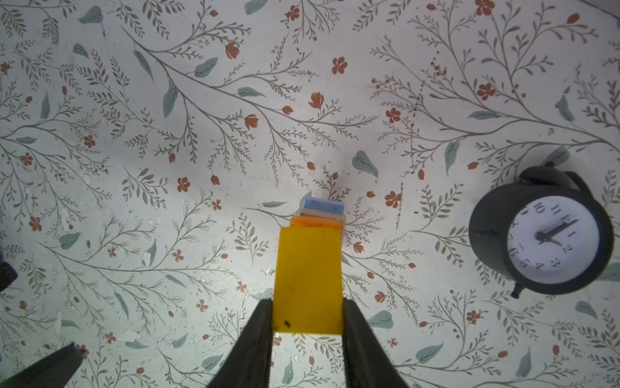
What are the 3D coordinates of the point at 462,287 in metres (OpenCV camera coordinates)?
(0.162, 0.097, 0.228)

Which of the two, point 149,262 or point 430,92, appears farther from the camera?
point 149,262

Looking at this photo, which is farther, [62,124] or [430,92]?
[62,124]

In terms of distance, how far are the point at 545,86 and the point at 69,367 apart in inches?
16.30

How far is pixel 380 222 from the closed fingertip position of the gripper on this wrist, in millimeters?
160

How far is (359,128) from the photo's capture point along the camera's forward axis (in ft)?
0.75

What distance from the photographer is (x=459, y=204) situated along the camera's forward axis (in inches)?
8.78

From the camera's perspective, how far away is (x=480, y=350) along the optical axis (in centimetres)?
23.0

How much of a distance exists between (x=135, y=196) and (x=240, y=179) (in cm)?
13.3

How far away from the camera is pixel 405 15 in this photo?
21.7 centimetres

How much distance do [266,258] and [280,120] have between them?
0.14 metres

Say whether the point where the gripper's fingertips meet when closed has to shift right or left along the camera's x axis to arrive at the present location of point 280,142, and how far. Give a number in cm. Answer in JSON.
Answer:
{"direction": "left", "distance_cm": 2.9}

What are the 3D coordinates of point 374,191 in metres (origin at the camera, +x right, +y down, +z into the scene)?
(0.070, 0.002, 0.231)

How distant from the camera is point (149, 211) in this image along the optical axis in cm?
25.8

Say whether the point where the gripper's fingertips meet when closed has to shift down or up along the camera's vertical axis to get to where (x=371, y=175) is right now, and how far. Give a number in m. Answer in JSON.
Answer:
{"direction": "up", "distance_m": 0.064}

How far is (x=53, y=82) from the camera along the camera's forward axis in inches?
10.26

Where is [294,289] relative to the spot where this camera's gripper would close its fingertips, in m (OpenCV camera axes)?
(-0.005, -0.010, 0.000)

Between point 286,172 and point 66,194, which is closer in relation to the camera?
point 286,172

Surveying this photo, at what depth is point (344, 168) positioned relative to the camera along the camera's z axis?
232 mm

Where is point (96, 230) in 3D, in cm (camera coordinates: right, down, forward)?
(-26.2, 4.7, 26.7)

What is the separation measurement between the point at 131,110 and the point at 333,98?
234mm

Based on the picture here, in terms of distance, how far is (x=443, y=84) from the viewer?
21.7 centimetres

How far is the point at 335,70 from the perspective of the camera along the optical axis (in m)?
0.23

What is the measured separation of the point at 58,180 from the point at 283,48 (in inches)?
12.35

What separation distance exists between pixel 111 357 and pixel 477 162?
48.2cm
